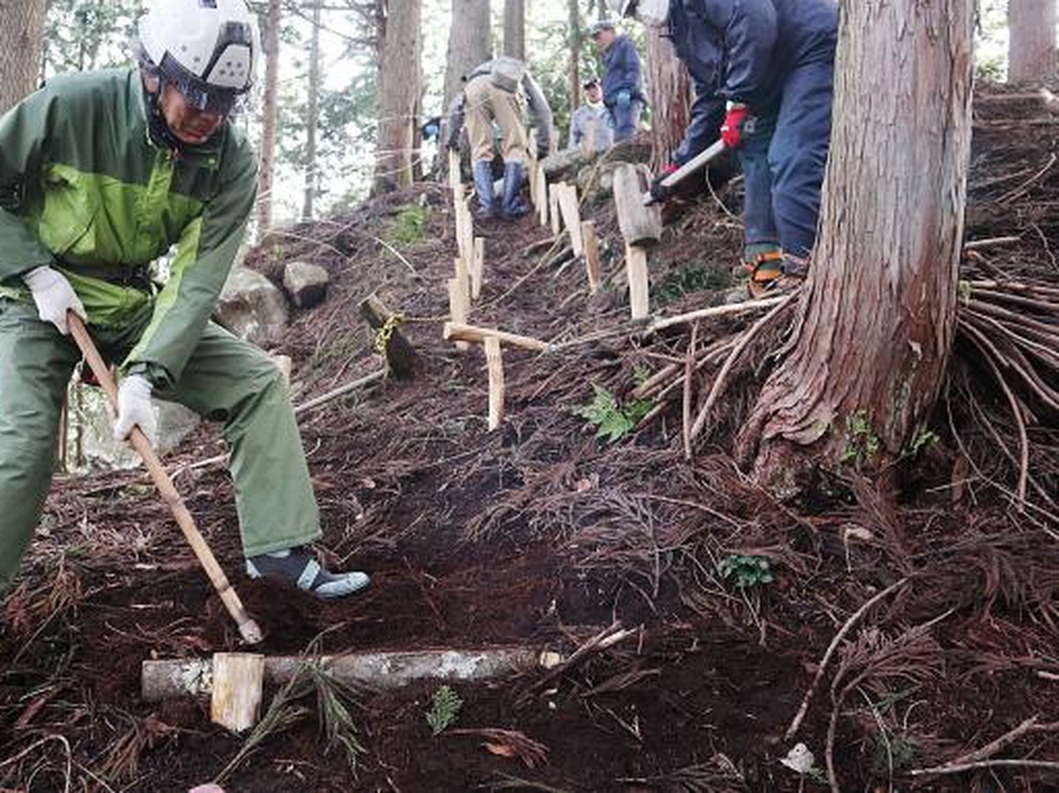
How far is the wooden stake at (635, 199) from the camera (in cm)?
417.6
